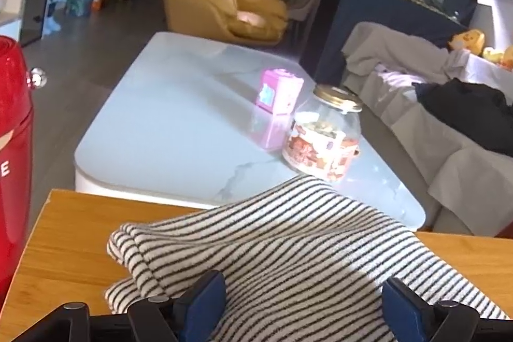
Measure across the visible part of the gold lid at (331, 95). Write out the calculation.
Real span ~ 8.4 cm
Edges: (314, 88), (362, 108)
Span in the image = sqrt((362 - 314)**2 + (108 - 88)**2) = 52 px
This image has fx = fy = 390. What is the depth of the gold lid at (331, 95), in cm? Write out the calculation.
Distance from the camera = focal length * real span / span in the image = 390 * 8.4 / 52 = 63.0 cm
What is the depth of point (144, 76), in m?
0.84
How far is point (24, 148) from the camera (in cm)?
39.1
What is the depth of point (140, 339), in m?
0.08
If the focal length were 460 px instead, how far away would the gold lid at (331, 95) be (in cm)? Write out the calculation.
Distance from the camera = focal length * real span / span in the image = 460 * 8.4 / 52 = 74.3 cm
